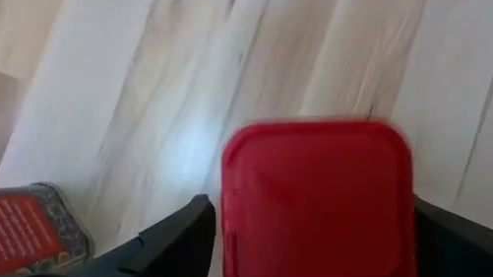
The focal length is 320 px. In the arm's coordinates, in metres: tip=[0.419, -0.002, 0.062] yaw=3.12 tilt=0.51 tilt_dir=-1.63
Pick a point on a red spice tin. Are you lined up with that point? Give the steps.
Red spice tin: pixel (317, 202)
Where the gripper would land: (305, 212)
Offset right in the image ≈ 0.000 m
Offset up in the image ≈ 0.003 m
Image right, in the arm's axes = (cos(yaw), sin(yaw)) = (cos(3.12), sin(3.12)) = (-1.000, 0.022)
Image up, in the arm's axes = (-sin(yaw), cos(yaw)) = (-0.022, -1.000)
Move = offset right · image right + offset up · image up = 0.000 · (-1.000, 0.022) + 0.003 · (-0.022, -1.000) = (0.000, -0.003) m
Target = tip + move = (0.419, -0.002) + (0.000, -0.003) = (0.419, -0.005) m
Length of the move = √(0.000² + (-0.003)²) = 0.003 m
Lined up (within 0.02 m)? 0.003 < 0.02, so yes
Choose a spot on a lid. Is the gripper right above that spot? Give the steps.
Lid: pixel (233, 222)
Where the gripper would land: (305, 212)
Offset right in the image ≈ -0.022 m
Offset up in the image ≈ -0.002 m
Image right, in the arm's axes = (cos(yaw), sin(yaw)) = (cos(3.12), sin(3.12)) = (-1.000, 0.022)
Image up, in the arm's axes = (-sin(yaw), cos(yaw)) = (-0.022, -1.000)
Move = offset right · image right + offset up · image up = -0.022 · (-1.000, 0.022) + (-0.002) · (-0.022, -1.000) = (0.022, 0.002) m
Target = tip + move = (0.419, -0.002) + (0.022, 0.002) = (0.441, 0.000) m
Length of the move = √(0.022² + 0.002²) = 0.022 m
Lined up (within 0.02 m)? 0.022 ≥ 0.02, so no
